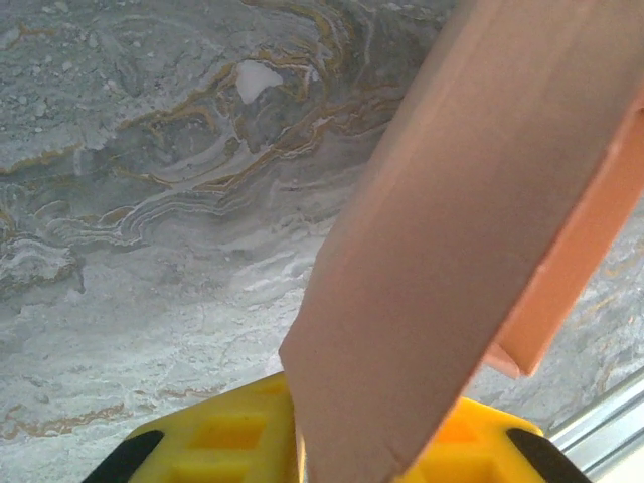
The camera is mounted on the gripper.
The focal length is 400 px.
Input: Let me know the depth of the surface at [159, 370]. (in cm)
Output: 21.2 cm
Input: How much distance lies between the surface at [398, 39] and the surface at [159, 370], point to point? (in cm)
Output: 21.4 cm
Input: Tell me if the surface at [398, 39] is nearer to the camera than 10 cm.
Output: No
